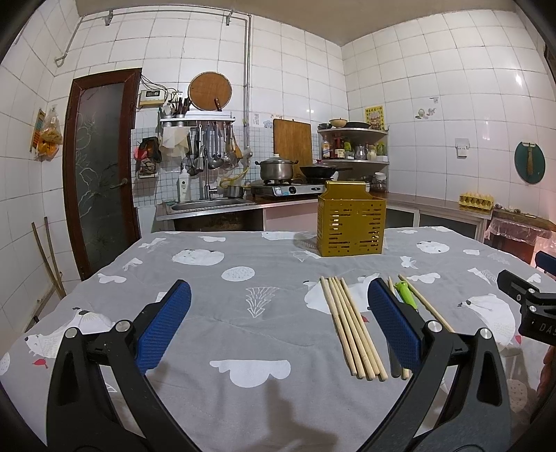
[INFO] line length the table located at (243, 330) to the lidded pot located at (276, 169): 136 centimetres.
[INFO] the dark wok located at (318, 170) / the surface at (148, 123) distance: 141 centimetres.
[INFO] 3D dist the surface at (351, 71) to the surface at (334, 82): 33 centimetres.
